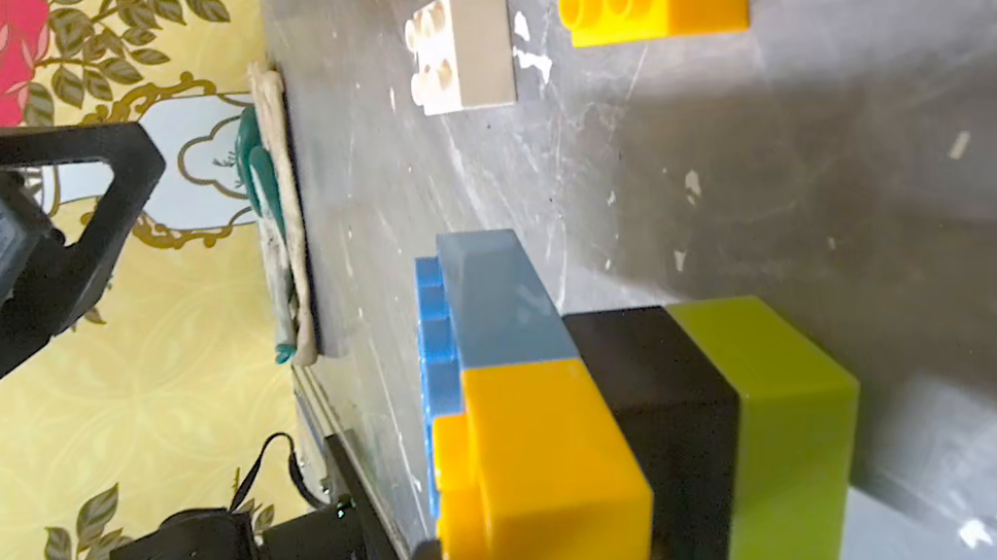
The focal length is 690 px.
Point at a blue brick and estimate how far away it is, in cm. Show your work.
Location: (500, 302)
Edge pixels: (449, 307), (544, 289)
Apparent size = sqrt((544 - 449)^2 + (307 - 289)^2) = 97 px
Actual size: about 1.8 cm
Distance from the camera = focal length * actual size / apparent size = 690 * 1.8 / 97 = 12.8 cm
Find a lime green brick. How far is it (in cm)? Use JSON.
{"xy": [801, 396], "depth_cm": 10.5}
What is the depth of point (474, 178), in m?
0.25
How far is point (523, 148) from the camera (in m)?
0.21
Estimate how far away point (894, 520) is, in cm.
11.5
